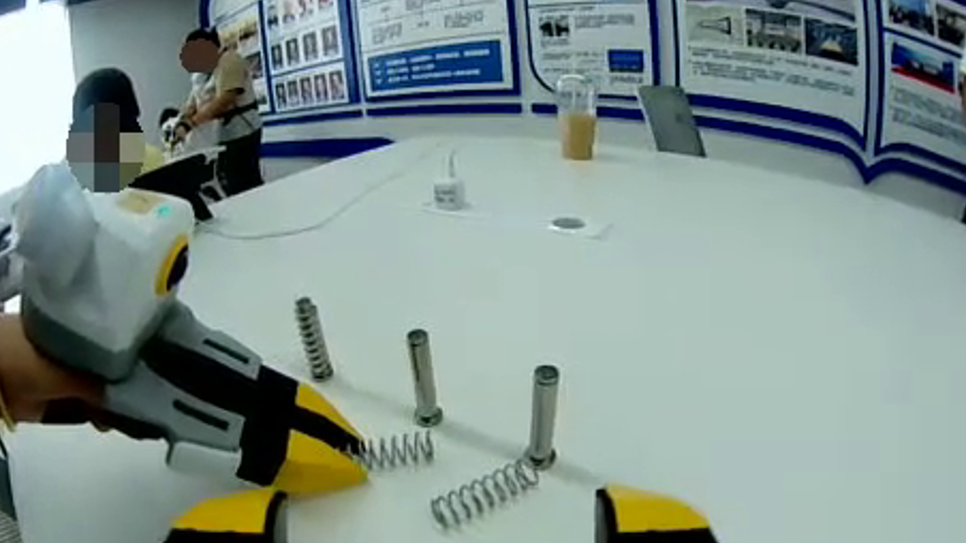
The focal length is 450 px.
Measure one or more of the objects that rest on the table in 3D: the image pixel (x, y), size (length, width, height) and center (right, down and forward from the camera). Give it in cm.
1. metal pin: [541, 450]; [1.3, 0.9, 5.7]; [2.8, 7.2, 20.5] cm

